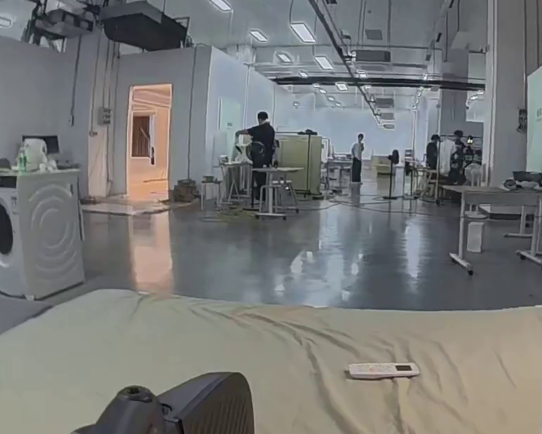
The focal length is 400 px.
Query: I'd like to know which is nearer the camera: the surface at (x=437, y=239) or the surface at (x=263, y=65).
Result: Between the surface at (x=263, y=65) and the surface at (x=437, y=239), the nearer to the camera turns out to be the surface at (x=437, y=239).
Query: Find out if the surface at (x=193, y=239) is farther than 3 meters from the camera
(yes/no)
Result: yes
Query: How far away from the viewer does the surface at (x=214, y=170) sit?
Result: The depth of the surface at (x=214, y=170) is 7.51 meters.
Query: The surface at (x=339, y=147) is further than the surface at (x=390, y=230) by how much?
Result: The extra depth of the surface at (x=339, y=147) over the surface at (x=390, y=230) is 2.35 meters.
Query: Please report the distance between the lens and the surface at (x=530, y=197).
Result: Seen from the camera, the surface at (x=530, y=197) lies at a depth of 3.04 meters.
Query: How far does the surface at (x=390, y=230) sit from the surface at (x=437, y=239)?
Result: In the real scene, the surface at (x=437, y=239) and the surface at (x=390, y=230) are separated by 0.73 meters, point to point.
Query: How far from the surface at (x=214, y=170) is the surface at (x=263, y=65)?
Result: The surface at (x=263, y=65) and the surface at (x=214, y=170) sit about 2.36 meters from each other.
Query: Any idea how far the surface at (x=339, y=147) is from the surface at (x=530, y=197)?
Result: The straight-line distance between the surface at (x=339, y=147) and the surface at (x=530, y=197) is 4.58 meters.
